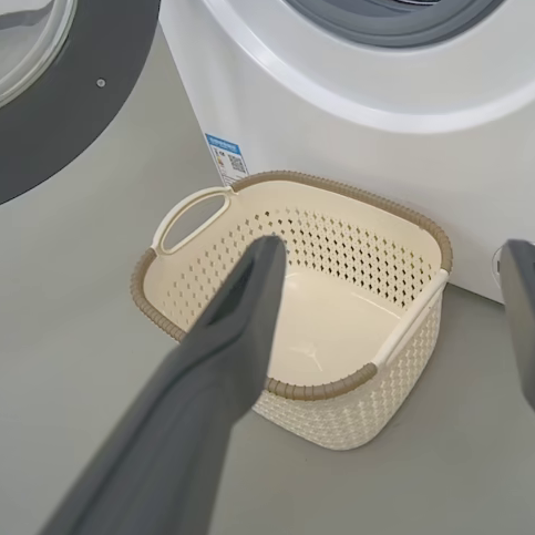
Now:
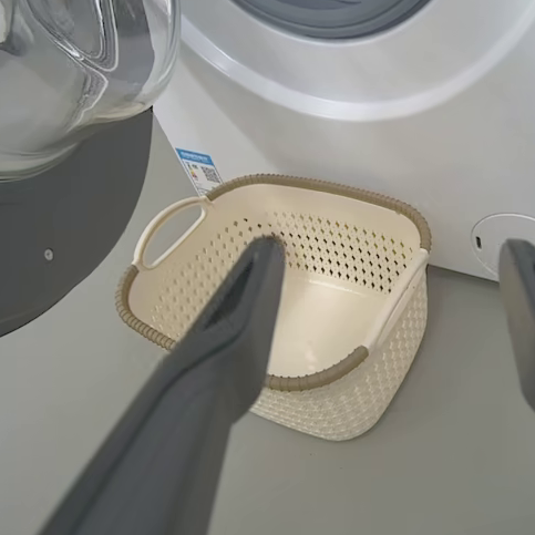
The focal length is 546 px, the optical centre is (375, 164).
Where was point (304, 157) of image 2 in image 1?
[332, 159]
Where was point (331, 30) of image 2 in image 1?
[377, 37]
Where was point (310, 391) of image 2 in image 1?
[315, 402]
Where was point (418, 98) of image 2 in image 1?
[456, 115]
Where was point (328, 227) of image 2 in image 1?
[348, 231]
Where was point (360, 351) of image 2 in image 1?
[369, 368]
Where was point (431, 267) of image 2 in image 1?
[448, 287]
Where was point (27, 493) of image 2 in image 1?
[24, 460]
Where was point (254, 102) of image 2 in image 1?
[289, 98]
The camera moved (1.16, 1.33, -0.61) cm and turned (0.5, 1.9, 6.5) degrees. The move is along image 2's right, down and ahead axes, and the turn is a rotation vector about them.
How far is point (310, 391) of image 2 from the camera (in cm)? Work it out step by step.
Match in image 1: (315, 402)
Lens distortion: small
Without the rotation = (315, 402) rotated by (-0.5, -1.9, -6.5) degrees = (324, 415)
Parallax in y = 415 - 391 = 24 px
Pixels from centre = 415 - 164 = 251 px
Depth = (focal length * move down - pixels from centre * move ahead) / parallax = (546 * 1.33 - 251 * (-0.61)) / 24 = (726.18 - (-153.11)) / 24 = 879.29 / 24 = 36.6 cm
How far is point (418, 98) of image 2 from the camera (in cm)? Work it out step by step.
Match in image 1: (456, 115)
Lens distortion: small
Without the rotation = (456, 115) rotated by (-0.5, -1.9, -6.5) degrees = (432, 112)
Parallax in x = 432 - 418 = 14 px
Pixels from centre = 432 - 375 = 57 px
Depth = (focal length * move right - pixels from centre * move ahead) / parallax = (546 * 1.16 - 57 * (-0.61)) / 14 = (633.36 - (-34.77)) / 14 = 668.13 / 14 = 47.7 cm
